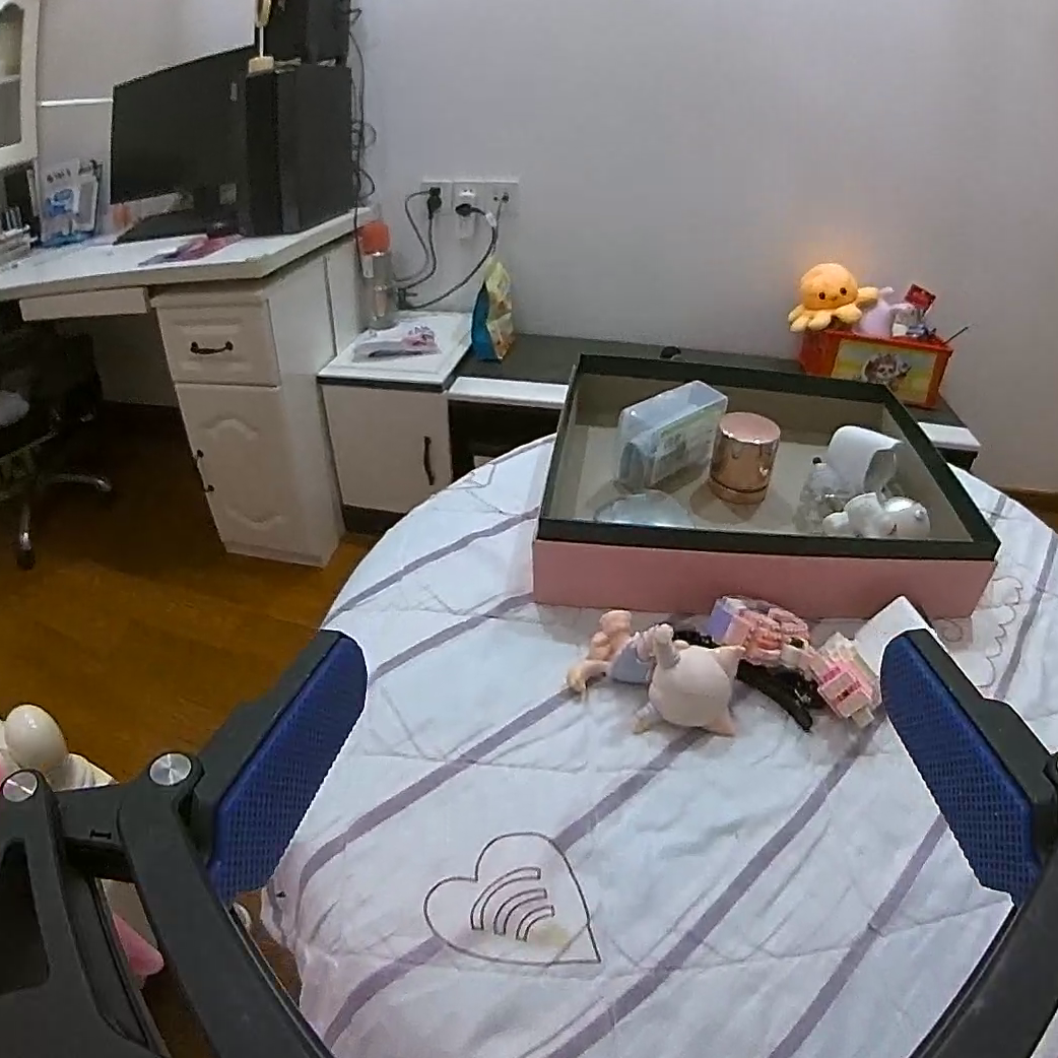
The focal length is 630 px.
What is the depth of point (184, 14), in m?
1.108
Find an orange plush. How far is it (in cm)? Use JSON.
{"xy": [832, 295], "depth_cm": 130.6}
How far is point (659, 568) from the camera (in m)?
0.336
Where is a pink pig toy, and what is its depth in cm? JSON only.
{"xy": [700, 686], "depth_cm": 27.4}
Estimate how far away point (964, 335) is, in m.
1.499
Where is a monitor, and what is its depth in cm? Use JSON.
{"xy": [177, 133], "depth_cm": 115.0}
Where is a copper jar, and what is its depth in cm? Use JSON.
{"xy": [745, 458], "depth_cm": 42.9}
